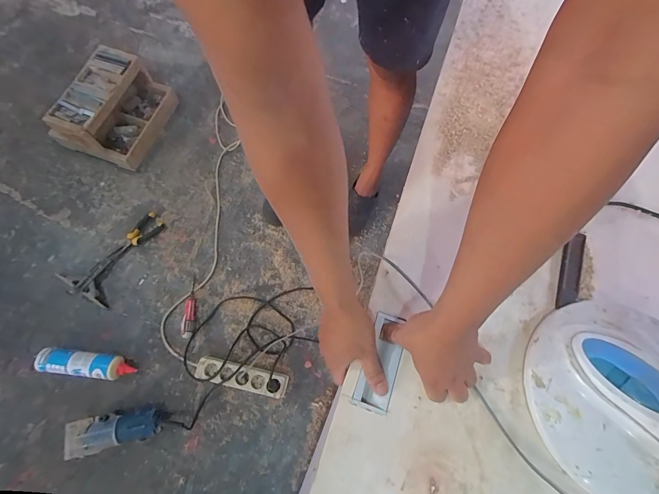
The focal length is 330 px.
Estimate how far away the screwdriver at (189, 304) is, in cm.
99.8
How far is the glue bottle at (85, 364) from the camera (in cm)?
92.7
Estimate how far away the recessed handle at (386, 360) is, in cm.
46.3
